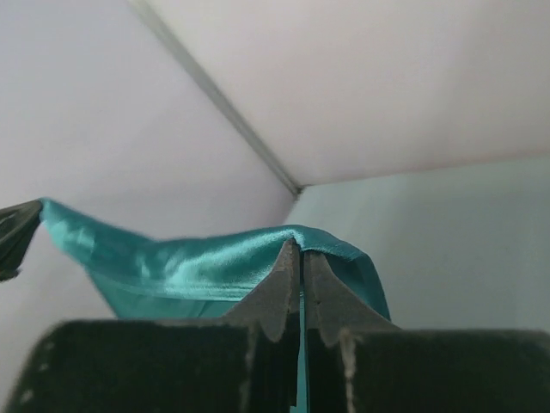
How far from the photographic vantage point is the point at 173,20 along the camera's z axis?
3.068ft

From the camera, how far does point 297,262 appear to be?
11.8 cm

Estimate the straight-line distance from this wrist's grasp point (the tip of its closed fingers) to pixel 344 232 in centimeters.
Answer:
74.4

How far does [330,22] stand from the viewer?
70.6 cm

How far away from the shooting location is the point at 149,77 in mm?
955

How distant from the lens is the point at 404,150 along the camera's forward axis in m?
0.857

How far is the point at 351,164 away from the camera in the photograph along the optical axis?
997 mm

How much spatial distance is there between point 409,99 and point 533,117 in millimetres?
230

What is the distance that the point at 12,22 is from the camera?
30.69 inches

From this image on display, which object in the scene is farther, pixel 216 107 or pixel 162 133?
pixel 216 107

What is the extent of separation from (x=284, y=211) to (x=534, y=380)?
3.912 feet

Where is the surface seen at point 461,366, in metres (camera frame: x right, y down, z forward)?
(0.015, 0.013, 0.029)

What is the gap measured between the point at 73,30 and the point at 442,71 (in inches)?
30.95

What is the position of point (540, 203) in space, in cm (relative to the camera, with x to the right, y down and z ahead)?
(45.4, -0.5, 59.4)

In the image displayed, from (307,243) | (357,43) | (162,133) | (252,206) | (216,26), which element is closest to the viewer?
(307,243)

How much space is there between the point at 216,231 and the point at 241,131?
30.8cm

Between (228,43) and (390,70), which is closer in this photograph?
(390,70)

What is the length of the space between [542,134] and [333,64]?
430 mm

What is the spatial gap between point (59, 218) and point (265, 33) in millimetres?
605

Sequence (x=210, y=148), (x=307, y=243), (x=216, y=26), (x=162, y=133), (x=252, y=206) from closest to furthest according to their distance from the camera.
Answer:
(x=307, y=243) < (x=216, y=26) < (x=162, y=133) < (x=210, y=148) < (x=252, y=206)

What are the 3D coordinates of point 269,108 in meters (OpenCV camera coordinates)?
(-0.013, -0.263, 1.003)

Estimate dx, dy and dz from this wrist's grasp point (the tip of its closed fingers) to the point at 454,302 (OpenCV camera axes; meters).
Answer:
(0.281, 0.139, 0.430)

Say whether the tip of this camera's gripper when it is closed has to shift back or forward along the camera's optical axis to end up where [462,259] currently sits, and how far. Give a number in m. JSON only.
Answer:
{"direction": "forward", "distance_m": 0.472}

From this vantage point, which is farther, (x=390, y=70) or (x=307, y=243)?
(x=390, y=70)

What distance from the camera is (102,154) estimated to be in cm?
87.4

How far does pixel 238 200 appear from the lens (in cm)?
110.7

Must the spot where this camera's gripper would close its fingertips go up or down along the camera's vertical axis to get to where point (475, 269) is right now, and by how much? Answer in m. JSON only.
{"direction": "down", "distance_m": 0.089}
